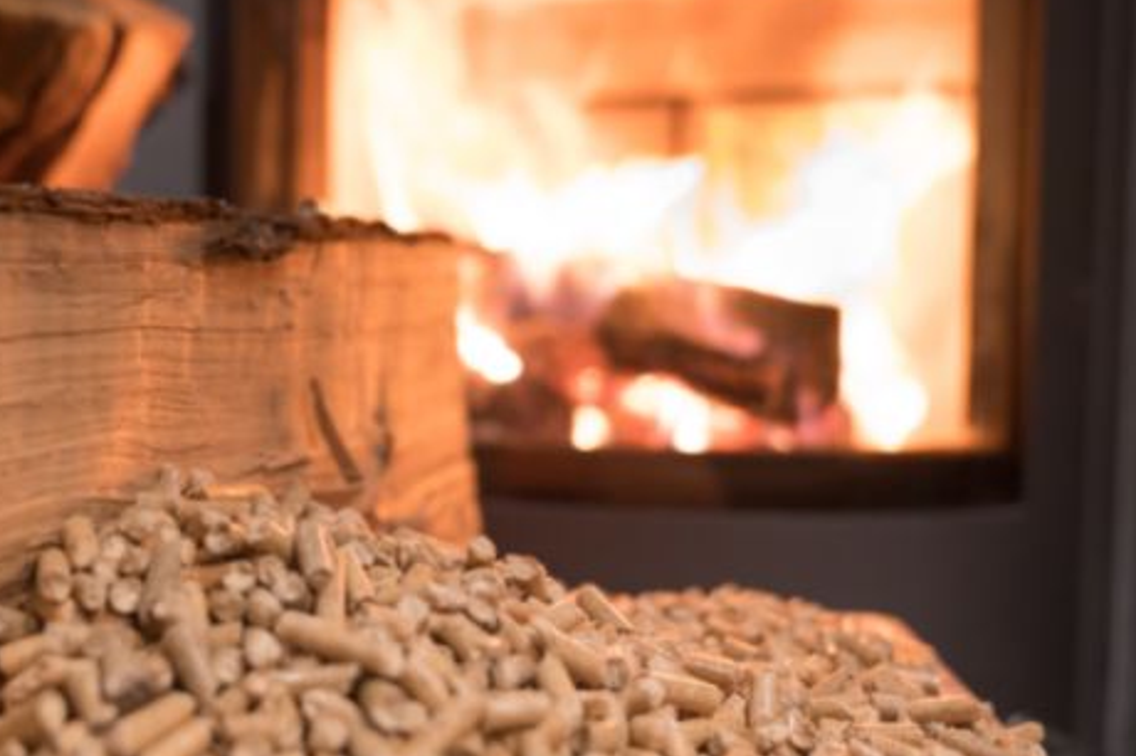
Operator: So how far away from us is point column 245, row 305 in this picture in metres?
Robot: 0.95 m
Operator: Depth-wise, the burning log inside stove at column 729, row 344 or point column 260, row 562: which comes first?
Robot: point column 260, row 562
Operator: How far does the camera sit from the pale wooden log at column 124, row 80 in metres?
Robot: 1.23 m
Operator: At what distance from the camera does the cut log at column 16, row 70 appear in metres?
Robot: 1.16 m
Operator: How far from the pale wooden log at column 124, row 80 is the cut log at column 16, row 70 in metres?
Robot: 0.08 m
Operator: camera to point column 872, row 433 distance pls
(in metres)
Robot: 1.31 m
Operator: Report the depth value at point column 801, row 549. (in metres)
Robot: 1.26 m
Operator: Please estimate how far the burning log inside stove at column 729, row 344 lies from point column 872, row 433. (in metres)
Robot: 0.10 m
